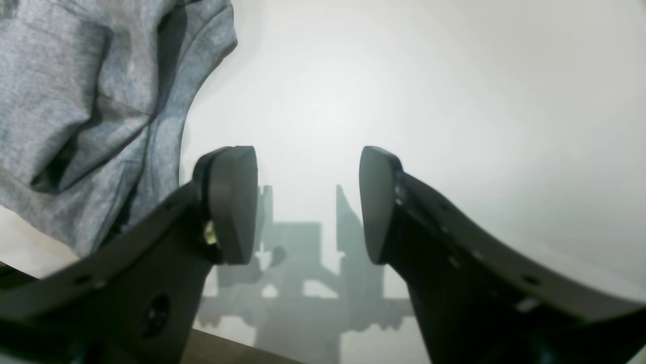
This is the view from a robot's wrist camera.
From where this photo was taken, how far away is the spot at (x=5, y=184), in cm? 16.6 cm
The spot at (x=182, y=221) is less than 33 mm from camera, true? no
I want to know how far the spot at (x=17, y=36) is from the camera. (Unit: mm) 149 mm
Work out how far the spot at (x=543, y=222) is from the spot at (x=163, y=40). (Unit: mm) 286 mm
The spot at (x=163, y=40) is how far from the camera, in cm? 17.2 cm
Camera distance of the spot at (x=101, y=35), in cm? 15.2 cm
